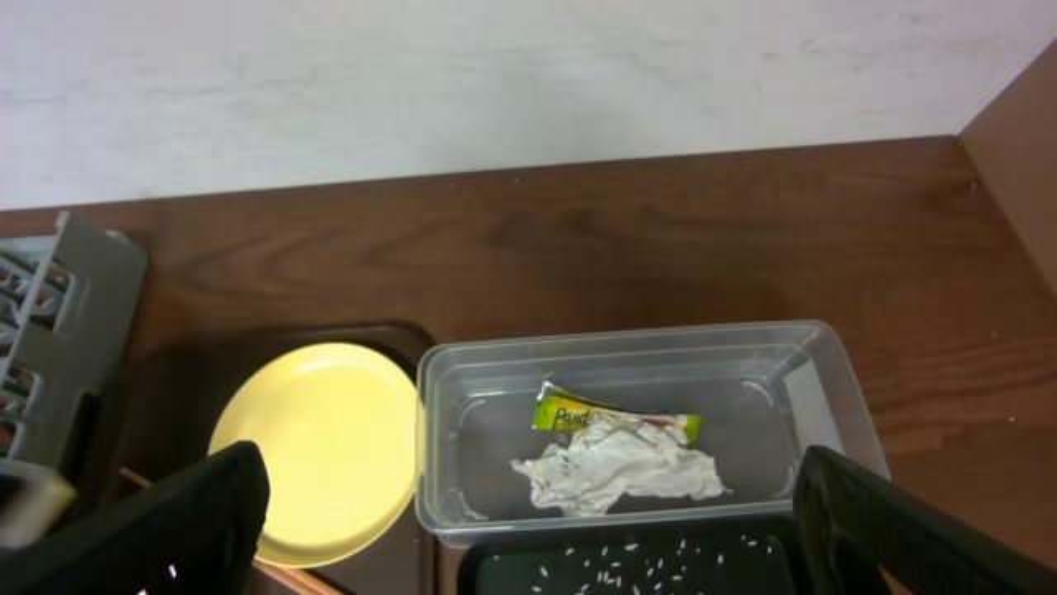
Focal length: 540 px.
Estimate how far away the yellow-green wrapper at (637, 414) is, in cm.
45.4
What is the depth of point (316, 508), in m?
0.447
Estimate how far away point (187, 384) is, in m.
0.502
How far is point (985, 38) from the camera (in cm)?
51.6
